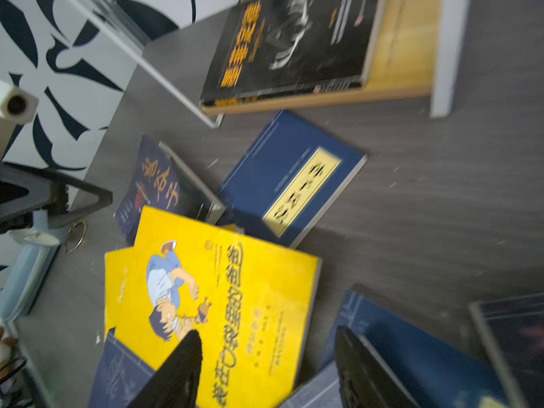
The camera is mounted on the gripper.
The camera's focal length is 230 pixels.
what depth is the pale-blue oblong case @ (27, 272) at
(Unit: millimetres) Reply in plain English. The camera sees the pale-blue oblong case @ (27, 272) at a depth of 463mm.
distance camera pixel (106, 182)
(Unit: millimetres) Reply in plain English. Pixel (106, 182) has a depth from the camera of 504mm.
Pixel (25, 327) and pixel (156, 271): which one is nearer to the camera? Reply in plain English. Checking pixel (25, 327) against pixel (156, 271), the one with less depth is pixel (156, 271).
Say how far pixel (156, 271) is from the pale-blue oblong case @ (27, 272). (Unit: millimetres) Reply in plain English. Pixel (156, 271) and the pale-blue oblong case @ (27, 272) are 434mm apart.
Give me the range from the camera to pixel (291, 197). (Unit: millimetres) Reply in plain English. Measured from the camera, pixel (291, 197) is 238mm away.
